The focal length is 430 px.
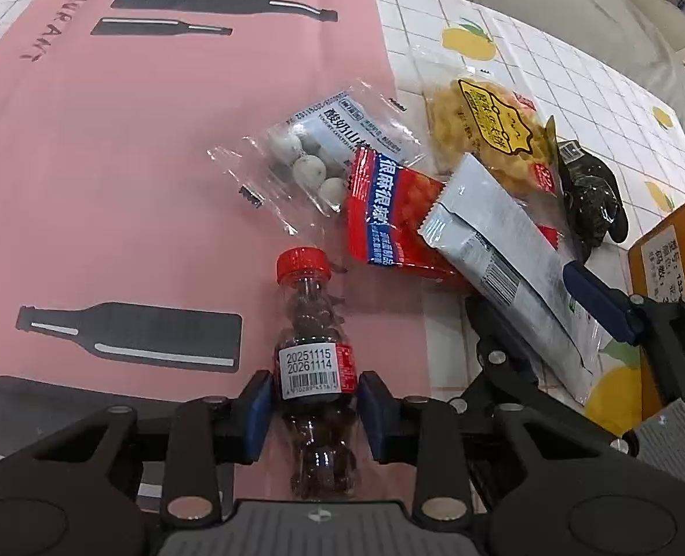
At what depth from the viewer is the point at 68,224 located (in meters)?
0.169

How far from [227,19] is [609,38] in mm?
580

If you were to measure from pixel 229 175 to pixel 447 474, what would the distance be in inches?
6.90

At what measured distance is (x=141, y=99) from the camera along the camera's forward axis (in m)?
0.210

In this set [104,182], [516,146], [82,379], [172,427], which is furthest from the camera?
[516,146]

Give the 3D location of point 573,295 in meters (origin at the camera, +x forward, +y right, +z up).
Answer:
(0.198, 0.118, -0.009)

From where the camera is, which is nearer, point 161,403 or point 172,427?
point 172,427

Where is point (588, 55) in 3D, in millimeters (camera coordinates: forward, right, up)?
(432, 317, 280)

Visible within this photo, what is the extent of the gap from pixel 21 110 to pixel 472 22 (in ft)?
1.286

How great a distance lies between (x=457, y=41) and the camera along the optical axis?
0.328m

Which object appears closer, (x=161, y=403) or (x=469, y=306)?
(x=161, y=403)

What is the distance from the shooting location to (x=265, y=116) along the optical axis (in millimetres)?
227

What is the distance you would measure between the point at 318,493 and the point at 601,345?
19.4cm

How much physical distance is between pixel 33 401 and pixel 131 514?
12.1cm

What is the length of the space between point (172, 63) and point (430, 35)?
0.214 m

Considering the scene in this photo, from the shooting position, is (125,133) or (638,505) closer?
(638,505)

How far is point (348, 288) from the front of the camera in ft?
0.641

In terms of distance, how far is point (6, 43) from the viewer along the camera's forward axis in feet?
0.670

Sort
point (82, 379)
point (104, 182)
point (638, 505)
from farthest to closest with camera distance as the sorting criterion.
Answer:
point (104, 182)
point (82, 379)
point (638, 505)

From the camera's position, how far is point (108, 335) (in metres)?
0.156

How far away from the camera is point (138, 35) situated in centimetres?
23.3

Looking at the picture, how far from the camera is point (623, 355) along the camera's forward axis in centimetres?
23.0

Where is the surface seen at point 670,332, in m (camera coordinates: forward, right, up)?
(0.142, 0.138, -0.022)
